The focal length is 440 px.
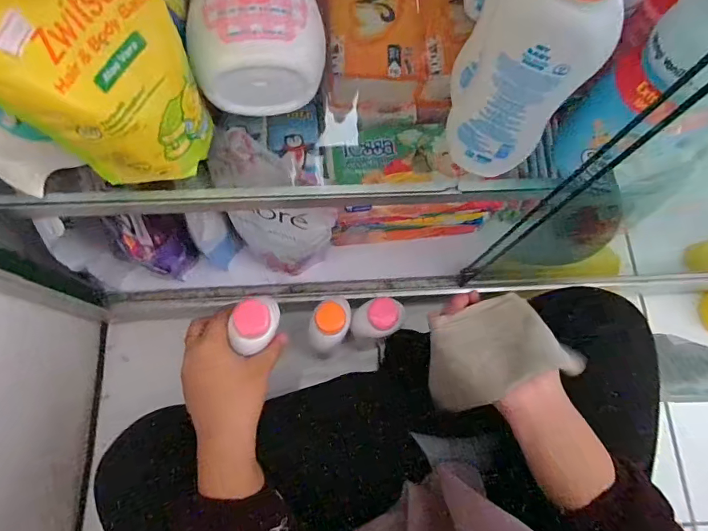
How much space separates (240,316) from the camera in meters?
0.39

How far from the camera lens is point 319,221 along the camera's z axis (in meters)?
0.44

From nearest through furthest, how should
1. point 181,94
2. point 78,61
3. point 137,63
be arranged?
point 78,61
point 137,63
point 181,94

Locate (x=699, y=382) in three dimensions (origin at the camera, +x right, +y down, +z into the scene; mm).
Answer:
(418, 141, 532)

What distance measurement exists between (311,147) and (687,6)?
12.68 inches

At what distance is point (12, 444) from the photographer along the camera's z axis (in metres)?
0.45

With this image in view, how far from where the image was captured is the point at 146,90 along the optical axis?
0.27 m

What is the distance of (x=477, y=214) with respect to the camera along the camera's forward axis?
20.04 inches

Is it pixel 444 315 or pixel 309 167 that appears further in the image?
pixel 309 167

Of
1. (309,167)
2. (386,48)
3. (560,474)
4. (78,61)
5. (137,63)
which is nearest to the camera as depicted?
(78,61)

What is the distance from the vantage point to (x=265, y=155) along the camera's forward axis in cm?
38.4

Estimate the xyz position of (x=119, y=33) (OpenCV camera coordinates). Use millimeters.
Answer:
(-129, -128, 242)

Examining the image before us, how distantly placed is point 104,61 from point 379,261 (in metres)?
0.41

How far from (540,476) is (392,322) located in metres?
0.19

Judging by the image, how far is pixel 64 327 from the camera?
54.4cm

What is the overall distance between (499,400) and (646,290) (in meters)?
0.43

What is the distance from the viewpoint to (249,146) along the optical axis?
38.5 centimetres

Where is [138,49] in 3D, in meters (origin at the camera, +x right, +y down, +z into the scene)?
(-0.124, -0.124, 0.253)

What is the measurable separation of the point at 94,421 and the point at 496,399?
19.98 inches

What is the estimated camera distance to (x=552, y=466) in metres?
0.36

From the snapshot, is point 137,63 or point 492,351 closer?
point 137,63

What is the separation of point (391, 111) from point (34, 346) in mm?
474

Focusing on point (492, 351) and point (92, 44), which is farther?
point (492, 351)
